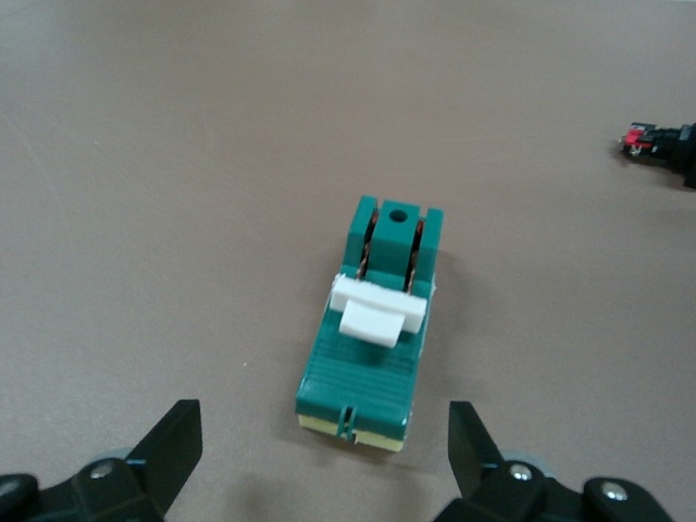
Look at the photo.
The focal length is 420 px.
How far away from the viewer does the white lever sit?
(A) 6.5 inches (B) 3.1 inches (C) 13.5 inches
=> (A)
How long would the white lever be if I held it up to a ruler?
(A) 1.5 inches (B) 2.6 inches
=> (A)
